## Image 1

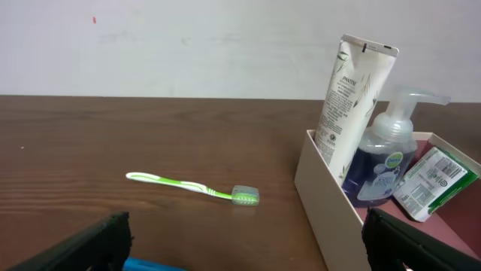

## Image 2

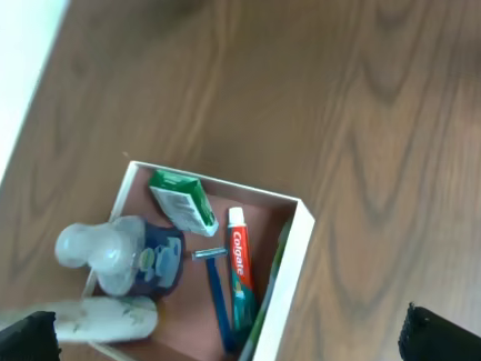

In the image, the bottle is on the left.
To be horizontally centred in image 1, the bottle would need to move left.
